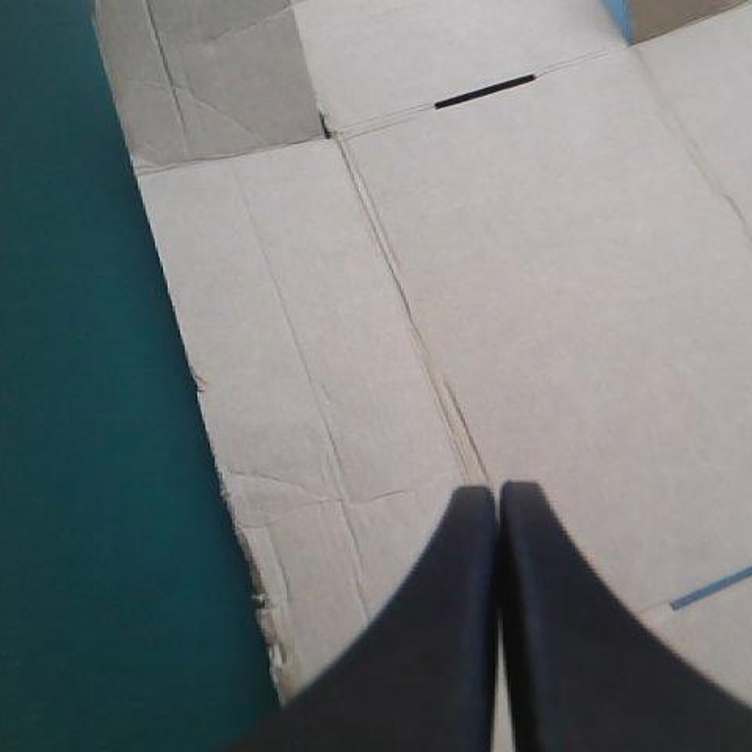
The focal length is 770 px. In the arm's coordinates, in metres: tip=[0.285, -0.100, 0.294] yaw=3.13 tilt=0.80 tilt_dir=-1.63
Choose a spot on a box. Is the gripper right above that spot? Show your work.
Box: at (622, 315)
Where the gripper would land: (475, 643)
Offset right in the picture ≈ 0.075 m
Offset up in the picture ≈ 0.145 m
Picture right, in the arm's axes = (cos(yaw), sin(yaw)) = (cos(3.13), sin(3.13)) = (-1.000, 0.012)
Picture up, in the arm's axes = (-sin(yaw), cos(yaw)) = (-0.012, -1.000)
Move = offset right × picture right + offset up × picture up = 0.075 × (-1.000, 0.012) + 0.145 × (-0.012, -1.000) = (-0.077, -0.144) m
Target = tip + move = (0.285, -0.100) + (-0.077, -0.144) = (0.208, -0.244) m
Distance to move = √((-0.077)² + (-0.144)²) = 0.163 m
Lined up (within 0.02 m)? 0.163 ≥ 0.02, so no
